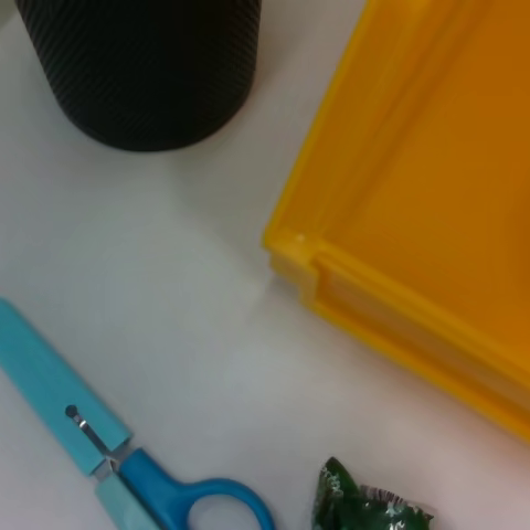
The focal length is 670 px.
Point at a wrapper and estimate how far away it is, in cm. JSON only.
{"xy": [360, 502], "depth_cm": 19.0}
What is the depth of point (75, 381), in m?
0.21
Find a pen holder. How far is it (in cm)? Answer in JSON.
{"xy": [140, 66], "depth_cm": 20.1}
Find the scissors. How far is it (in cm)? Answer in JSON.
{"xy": [107, 443], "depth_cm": 20.7}
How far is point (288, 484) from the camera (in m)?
0.21
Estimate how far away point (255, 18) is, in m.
0.21
